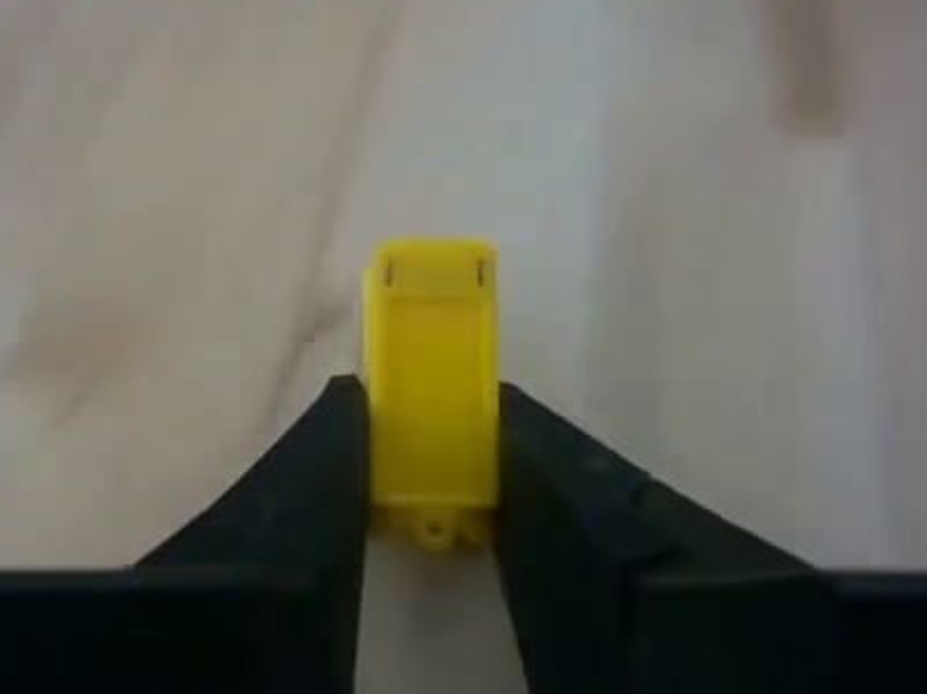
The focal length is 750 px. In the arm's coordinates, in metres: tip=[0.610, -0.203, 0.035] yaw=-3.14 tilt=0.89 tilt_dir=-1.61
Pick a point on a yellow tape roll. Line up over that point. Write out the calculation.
Yellow tape roll: at (433, 399)
Going straight down, the gripper lands at: (426, 415)
Offset right in the image ≈ -0.001 m
Offset up in the image ≈ -0.003 m
Image right, in the arm's axes = (cos(yaw), sin(yaw)) = (cos(-3.14), sin(-3.14)) = (-1.000, -0.002)
Image up, in the arm's axes = (-sin(yaw), cos(yaw)) = (0.002, -1.000)
Move = offset right × image right + offset up × image up = -0.001 × (-1.000, -0.002) + (-0.003) × (0.002, -1.000) = (0.001, 0.003) m
New position = tip + move = (0.610, -0.203) + (0.001, 0.003) = (0.611, -0.200) m
Length of the move = √(0.001² + 0.003²) = 0.003 m
Lined up already (within 0.02 m)? 0.003 < 0.02, so yes
